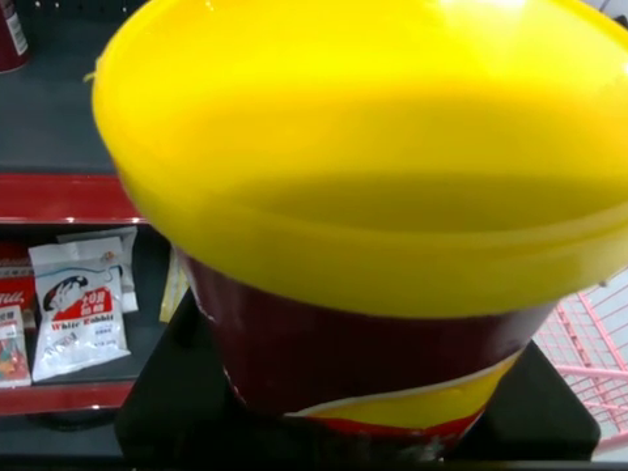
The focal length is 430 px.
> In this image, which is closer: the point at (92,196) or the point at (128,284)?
the point at (92,196)
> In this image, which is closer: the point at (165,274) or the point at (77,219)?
the point at (77,219)
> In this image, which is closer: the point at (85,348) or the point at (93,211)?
the point at (93,211)
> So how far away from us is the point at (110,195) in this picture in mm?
roughly 334 millimetres
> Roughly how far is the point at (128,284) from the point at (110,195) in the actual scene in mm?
roughly 422 millimetres
